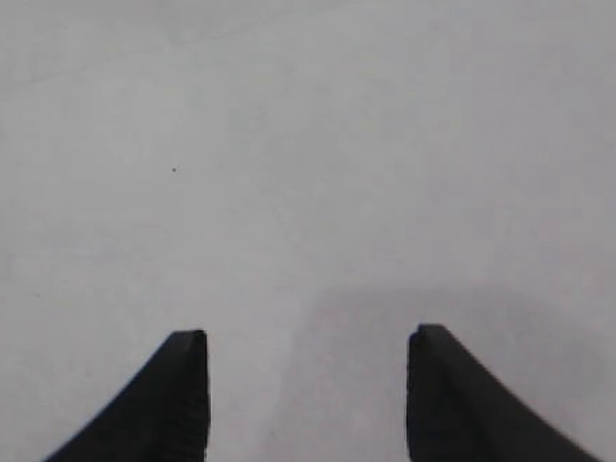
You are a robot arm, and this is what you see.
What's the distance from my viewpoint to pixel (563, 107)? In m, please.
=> 0.285 m
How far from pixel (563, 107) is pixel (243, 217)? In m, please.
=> 0.143 m
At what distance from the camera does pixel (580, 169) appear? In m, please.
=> 0.265 m
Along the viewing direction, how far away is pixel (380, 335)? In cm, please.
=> 22.4 cm
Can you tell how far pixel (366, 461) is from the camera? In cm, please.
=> 20.1 cm
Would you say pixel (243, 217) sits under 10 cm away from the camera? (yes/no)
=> No
